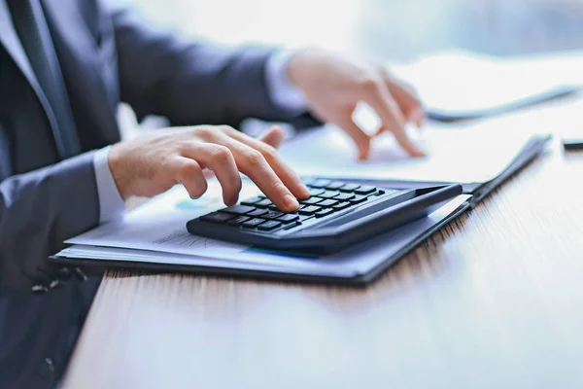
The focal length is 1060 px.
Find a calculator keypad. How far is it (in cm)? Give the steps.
Pixel: (307, 208)
Edge pixels: (202, 220), (396, 191)
Apparent size = √((396 − 202)² + (220 − 191)²) = 196 px
Real size ≈ 13.5 cm
Distance = focal length × real size / apparent size = 1060 × 13.5 / 196 = 73.0 cm
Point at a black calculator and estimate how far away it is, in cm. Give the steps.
Pixel: (323, 217)
Edge pixels: (190, 232), (461, 194)
Apparent size = √((461 − 190)² + (232 − 194)²) = 274 px
Real size ≈ 18.2 cm
Distance = focal length × real size / apparent size = 1060 × 18.2 / 274 = 70.4 cm
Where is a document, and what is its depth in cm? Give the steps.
Pixel: (191, 250)
Edge pixels: (69, 241), (465, 200)
Apparent size = √((465 − 69)² + (241 − 200)²) = 398 px
Real size ≈ 26.6 cm
Distance = focal length × real size / apparent size = 1060 × 26.6 / 398 = 70.8 cm
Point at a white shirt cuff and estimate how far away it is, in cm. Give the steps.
Pixel: (107, 189)
Edge pixels: (99, 150), (112, 220)
Apparent size = √((112 − 99)² + (220 − 150)²) = 71 px
Real size ≈ 5.4 cm
Distance = focal length × real size / apparent size = 1060 × 5.4 / 71 = 80.6 cm
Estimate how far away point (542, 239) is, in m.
0.696
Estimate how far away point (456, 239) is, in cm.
70.2
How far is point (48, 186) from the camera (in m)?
0.809
